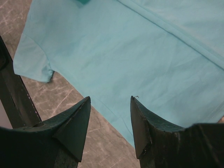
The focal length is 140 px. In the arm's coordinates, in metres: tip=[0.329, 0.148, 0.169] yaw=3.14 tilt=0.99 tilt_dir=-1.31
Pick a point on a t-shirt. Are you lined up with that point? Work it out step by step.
T-shirt: pixel (122, 53)
Spot straight below the gripper: (140, 96)
Error right in the picture ≈ -0.039 m
Error up in the picture ≈ 0.097 m
Picture right, in the arm's axes = (cos(yaw), sin(yaw)) = (cos(3.14), sin(3.14)) = (-1.000, 0.002)
Picture up, in the arm's axes = (-sin(yaw), cos(yaw)) = (-0.002, -1.000)
Move = error right · picture right + error up · picture up = -0.039 · (-1.000, 0.002) + 0.097 · (-0.002, -1.000) = (0.039, -0.097) m
Goal = tip + move = (0.329, 0.148) + (0.039, -0.097) = (0.368, 0.051) m
Distance to move = √(0.039² + (-0.097)²) = 0.105 m
Lined up (within 0.02 m)? 0.105 ≥ 0.02, so no
